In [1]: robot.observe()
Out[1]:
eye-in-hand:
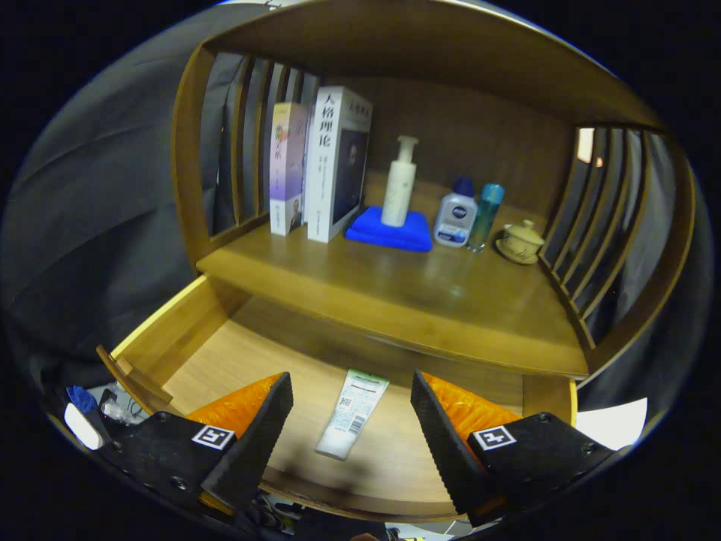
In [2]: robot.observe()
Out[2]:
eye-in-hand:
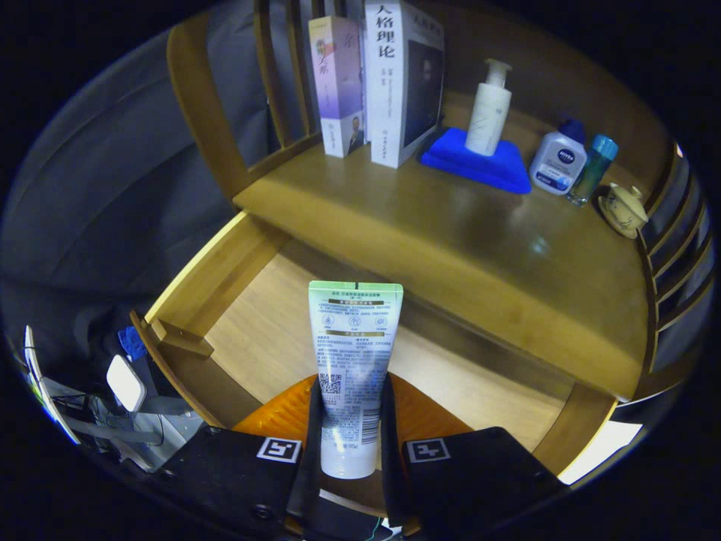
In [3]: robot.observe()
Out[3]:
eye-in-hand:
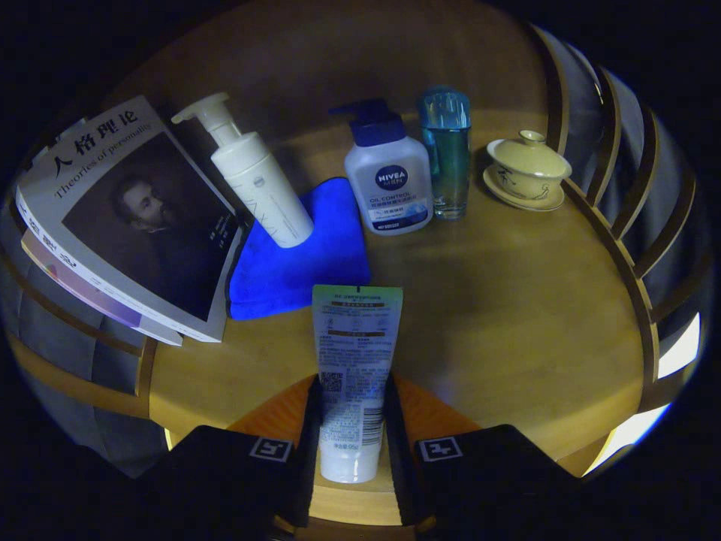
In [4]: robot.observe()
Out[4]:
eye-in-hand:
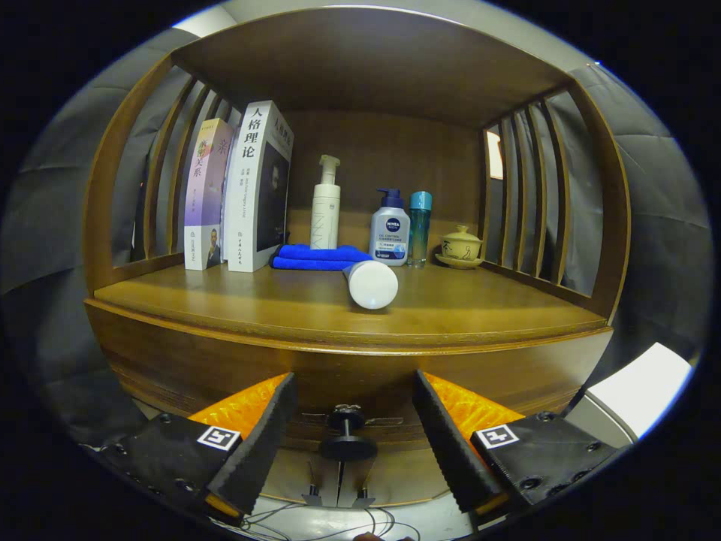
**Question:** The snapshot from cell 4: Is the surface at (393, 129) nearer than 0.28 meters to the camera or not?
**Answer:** nope

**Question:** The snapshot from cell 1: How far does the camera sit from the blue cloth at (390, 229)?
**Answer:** The blue cloth at (390, 229) sits about 0.37 meters away.

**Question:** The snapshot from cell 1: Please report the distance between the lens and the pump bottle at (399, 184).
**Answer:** 0.37 meters, roughly.

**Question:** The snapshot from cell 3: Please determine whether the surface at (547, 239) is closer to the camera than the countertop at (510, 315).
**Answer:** nope

